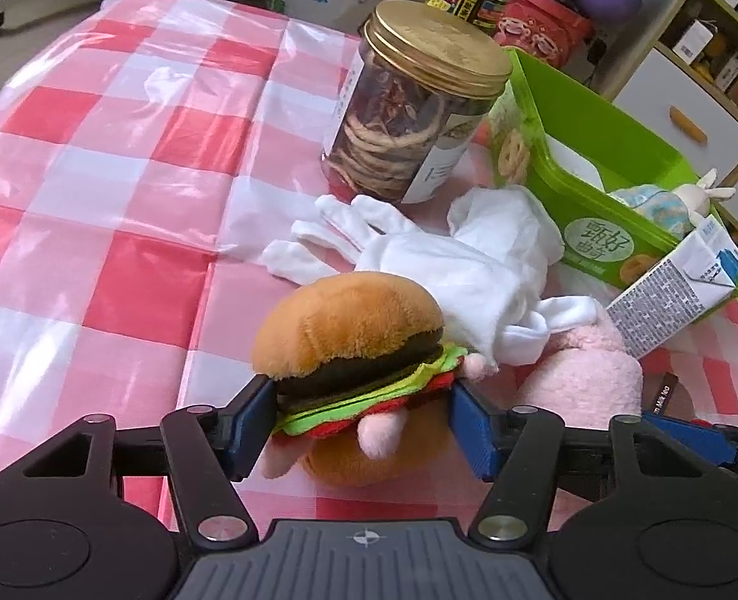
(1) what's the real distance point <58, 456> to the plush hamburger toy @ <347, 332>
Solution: 84mm
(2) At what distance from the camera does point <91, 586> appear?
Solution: 43mm
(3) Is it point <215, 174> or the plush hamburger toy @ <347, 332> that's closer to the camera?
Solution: The plush hamburger toy @ <347, 332>
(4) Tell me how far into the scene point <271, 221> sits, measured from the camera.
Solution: 244mm
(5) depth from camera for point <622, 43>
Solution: 928mm
